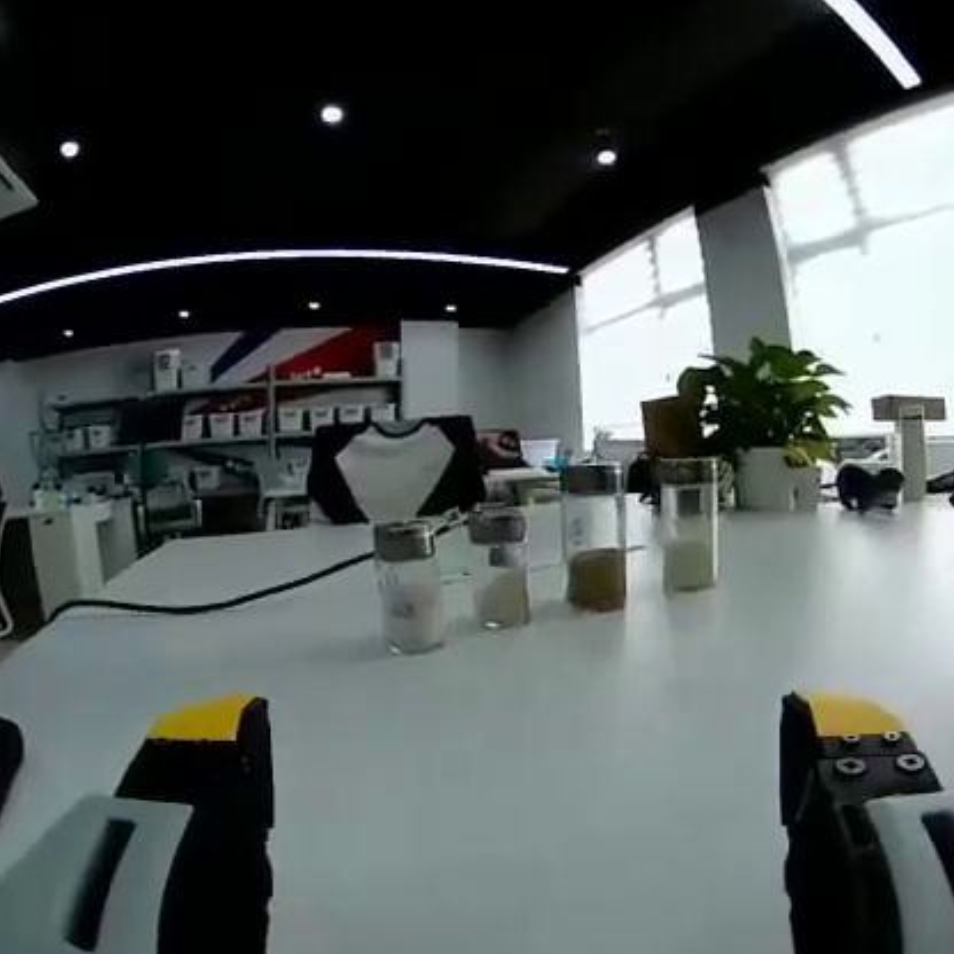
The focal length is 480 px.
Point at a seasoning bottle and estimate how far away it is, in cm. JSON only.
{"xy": [592, 487], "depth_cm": 38.1}
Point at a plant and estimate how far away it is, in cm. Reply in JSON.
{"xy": [771, 400], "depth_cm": 89.0}
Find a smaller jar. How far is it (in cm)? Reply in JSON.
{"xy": [689, 480], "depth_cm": 41.4}
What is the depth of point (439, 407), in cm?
522.5
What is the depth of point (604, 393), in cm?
417.3
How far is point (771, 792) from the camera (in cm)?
14.2
